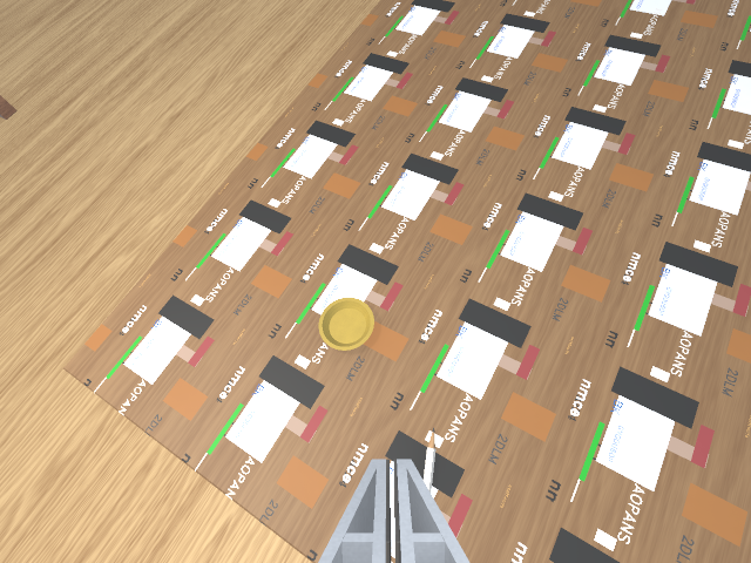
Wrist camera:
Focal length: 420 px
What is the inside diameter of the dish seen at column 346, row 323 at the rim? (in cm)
5.6
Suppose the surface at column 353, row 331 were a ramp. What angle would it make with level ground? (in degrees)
0
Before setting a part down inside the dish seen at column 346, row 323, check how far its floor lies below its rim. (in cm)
0.8
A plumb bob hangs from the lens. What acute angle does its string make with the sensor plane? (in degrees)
62
